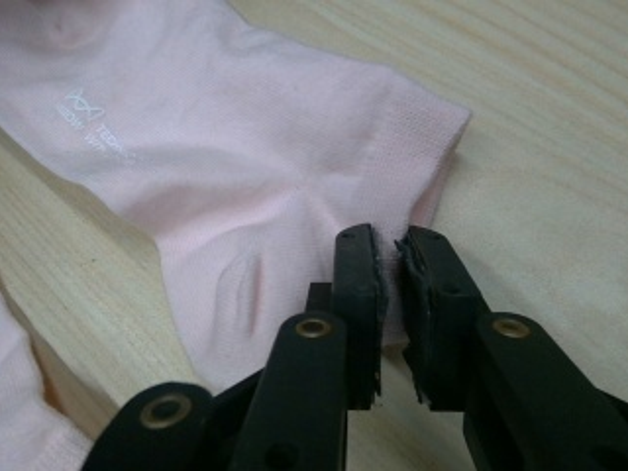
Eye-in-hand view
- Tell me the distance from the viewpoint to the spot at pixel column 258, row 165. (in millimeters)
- 104 mm
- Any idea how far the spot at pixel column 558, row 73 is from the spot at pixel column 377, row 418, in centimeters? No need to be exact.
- 11 cm
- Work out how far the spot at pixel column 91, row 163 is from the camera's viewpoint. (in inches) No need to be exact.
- 4 in
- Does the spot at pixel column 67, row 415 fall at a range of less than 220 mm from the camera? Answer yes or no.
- yes
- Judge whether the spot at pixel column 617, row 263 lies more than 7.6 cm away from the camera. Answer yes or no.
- yes
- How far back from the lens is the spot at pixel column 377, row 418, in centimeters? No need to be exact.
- 10 cm
